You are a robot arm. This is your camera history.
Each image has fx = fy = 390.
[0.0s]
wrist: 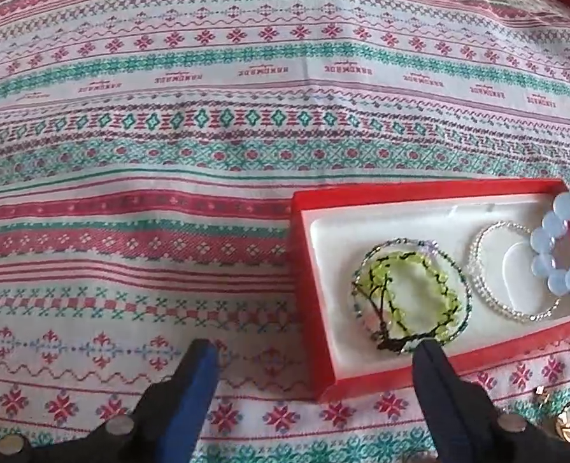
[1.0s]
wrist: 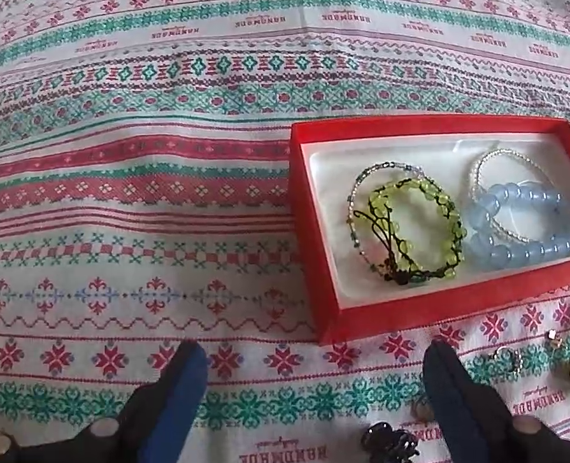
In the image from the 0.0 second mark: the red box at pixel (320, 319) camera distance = 16cm.
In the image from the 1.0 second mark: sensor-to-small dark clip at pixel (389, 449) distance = 15cm.
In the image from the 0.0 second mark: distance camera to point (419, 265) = 19cm.
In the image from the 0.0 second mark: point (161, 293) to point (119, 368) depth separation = 3cm.
